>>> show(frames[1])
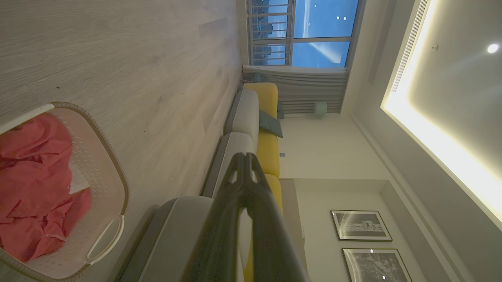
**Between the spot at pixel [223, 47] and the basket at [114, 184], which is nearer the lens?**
basket at [114, 184]

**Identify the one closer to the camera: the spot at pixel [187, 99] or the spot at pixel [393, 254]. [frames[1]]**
spot at pixel [187, 99]

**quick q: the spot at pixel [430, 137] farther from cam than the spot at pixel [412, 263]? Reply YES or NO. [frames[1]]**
YES

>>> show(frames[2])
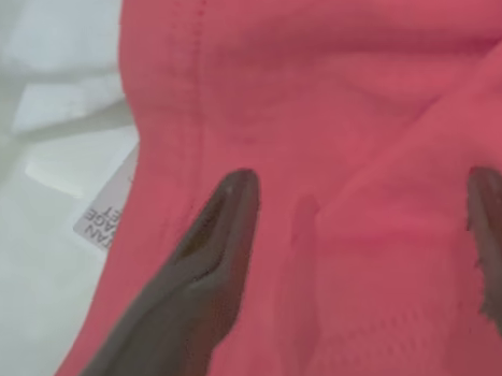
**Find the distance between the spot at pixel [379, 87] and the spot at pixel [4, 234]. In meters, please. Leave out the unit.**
0.12

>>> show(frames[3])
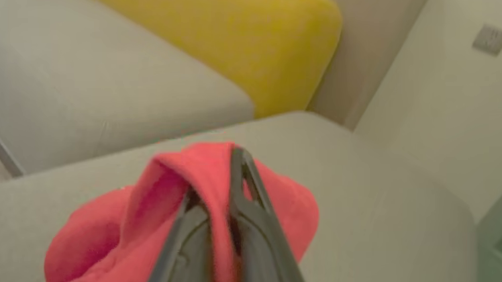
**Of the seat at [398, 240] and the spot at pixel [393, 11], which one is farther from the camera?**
spot at pixel [393, 11]

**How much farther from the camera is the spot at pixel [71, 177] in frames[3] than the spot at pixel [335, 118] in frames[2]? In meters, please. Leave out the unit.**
0.28

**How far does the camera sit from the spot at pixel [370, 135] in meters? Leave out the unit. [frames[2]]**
0.12

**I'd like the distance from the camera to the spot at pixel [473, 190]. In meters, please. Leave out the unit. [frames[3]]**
1.17

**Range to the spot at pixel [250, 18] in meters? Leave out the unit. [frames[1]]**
3.76

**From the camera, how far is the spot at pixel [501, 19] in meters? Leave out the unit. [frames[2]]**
0.11

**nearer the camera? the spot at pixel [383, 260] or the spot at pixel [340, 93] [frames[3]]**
spot at pixel [383, 260]

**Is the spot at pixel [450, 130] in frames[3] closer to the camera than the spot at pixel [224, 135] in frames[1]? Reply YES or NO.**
YES

